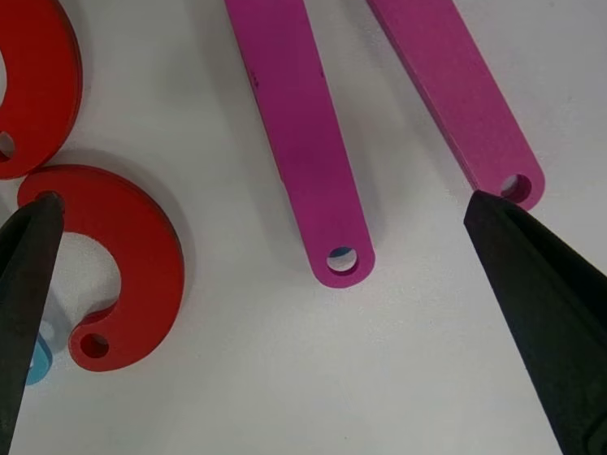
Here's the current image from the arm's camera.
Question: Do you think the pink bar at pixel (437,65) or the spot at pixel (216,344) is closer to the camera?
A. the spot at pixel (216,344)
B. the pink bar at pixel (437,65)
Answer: B. the pink bar at pixel (437,65)

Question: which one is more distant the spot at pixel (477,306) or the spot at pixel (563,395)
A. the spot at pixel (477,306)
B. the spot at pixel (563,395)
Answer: A. the spot at pixel (477,306)

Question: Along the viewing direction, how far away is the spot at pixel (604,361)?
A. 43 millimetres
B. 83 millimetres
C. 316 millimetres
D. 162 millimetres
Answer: B. 83 millimetres

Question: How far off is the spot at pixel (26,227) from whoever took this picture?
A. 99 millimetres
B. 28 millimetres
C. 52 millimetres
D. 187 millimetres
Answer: A. 99 millimetres

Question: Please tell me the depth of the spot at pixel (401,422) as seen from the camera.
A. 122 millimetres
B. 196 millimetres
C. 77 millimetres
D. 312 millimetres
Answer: B. 196 millimetres

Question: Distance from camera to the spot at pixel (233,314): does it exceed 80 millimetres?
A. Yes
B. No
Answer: A. Yes

